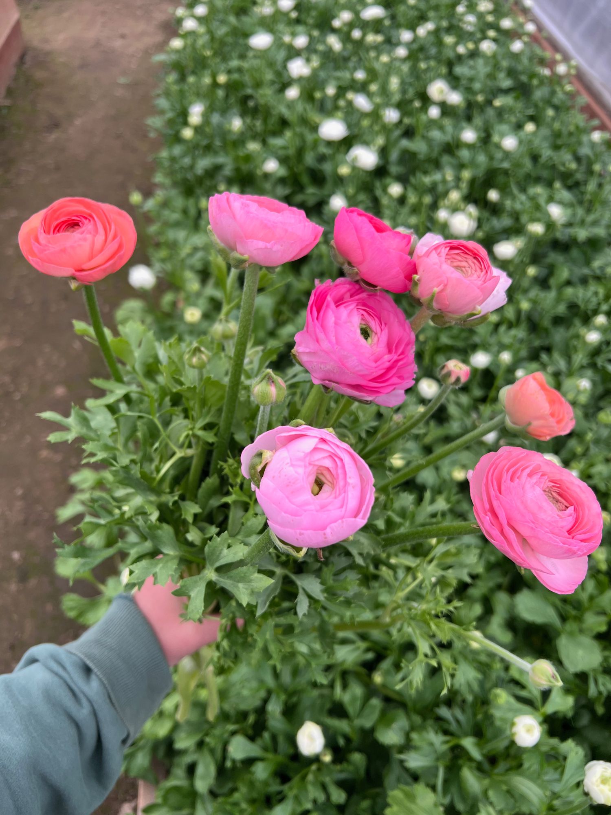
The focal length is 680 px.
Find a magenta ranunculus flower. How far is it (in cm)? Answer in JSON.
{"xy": [537, 515], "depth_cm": 39.6}
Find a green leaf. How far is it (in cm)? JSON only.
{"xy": [243, 583], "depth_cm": 47.4}
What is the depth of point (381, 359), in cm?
41.9
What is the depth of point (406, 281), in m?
0.442
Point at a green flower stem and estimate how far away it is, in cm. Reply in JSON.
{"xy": [236, 366], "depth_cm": 51.2}
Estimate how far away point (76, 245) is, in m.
0.451
